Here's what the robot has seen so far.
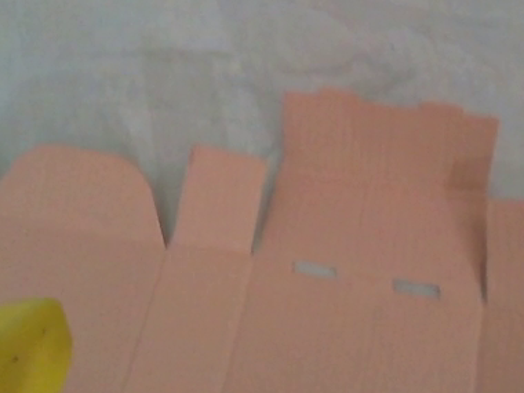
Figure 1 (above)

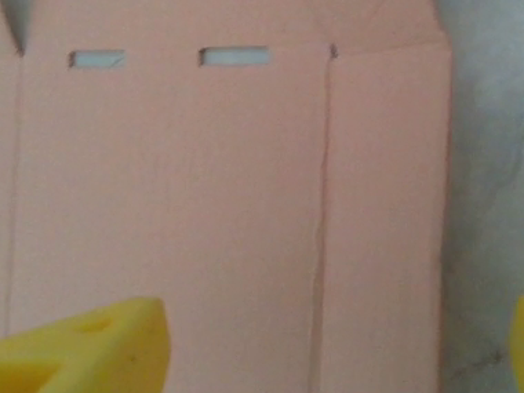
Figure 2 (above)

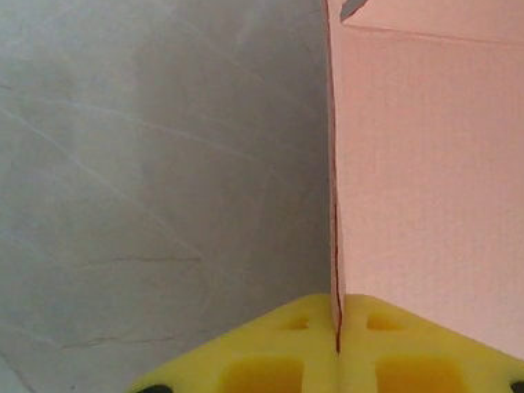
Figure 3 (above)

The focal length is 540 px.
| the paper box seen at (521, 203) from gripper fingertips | 99 millimeters |
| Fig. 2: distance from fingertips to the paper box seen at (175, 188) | 73 millimeters |
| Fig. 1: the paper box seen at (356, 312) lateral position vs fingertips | right 9 millimeters |
